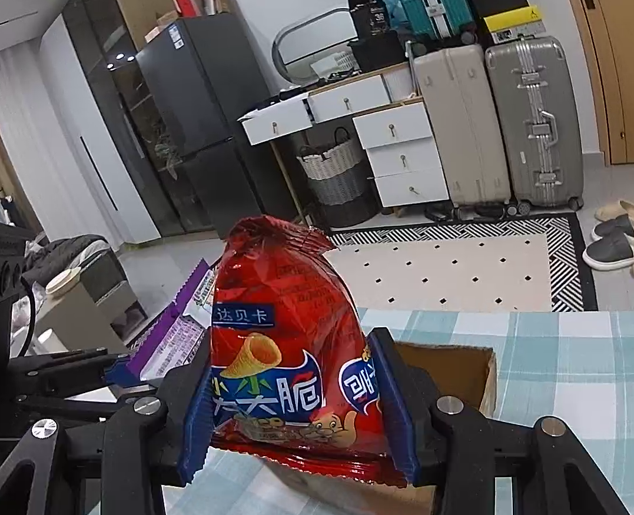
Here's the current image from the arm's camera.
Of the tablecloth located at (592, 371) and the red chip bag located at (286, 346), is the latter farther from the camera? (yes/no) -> No.
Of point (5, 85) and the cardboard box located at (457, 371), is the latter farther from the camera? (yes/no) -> No.
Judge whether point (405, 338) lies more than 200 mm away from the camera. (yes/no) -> Yes.
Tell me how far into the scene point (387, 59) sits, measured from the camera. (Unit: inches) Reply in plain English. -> Looking through the camera, point (387, 59) is about 56.8 in away.
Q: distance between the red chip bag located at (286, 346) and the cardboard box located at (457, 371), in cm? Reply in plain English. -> The 3D distance between the red chip bag located at (286, 346) and the cardboard box located at (457, 371) comes to 31.2 cm.
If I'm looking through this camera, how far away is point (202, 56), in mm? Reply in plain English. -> From the viewpoint of this photo, point (202, 56) is 1782 mm away.
